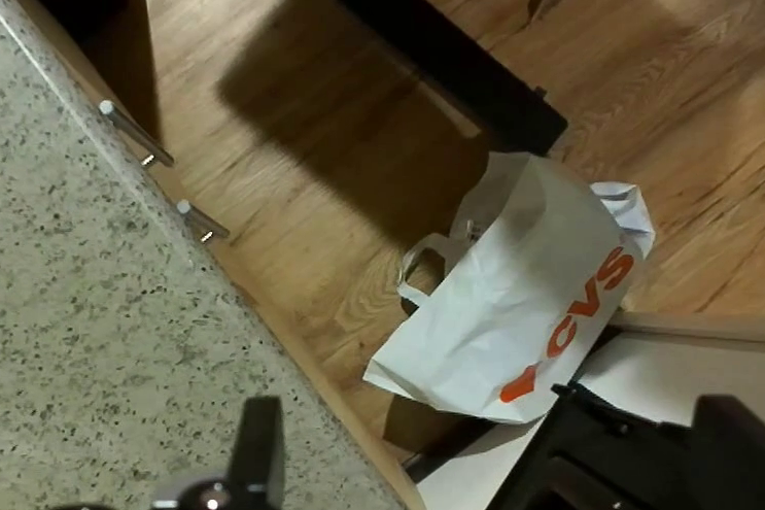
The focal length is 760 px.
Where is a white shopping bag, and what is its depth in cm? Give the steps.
Pixel: (544, 250)
Endpoints: (439, 409), (571, 176)
Span in the image = √((571 − 439)² + (409 − 176)²) = 268 px
Actual span ≈ 33.5 cm
Distance = focal length × actual span ÷ span in the image = 760 × 33.5 ÷ 268 = 95.0 cm
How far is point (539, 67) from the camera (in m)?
1.168
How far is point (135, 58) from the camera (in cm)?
116.9
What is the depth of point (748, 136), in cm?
117.6
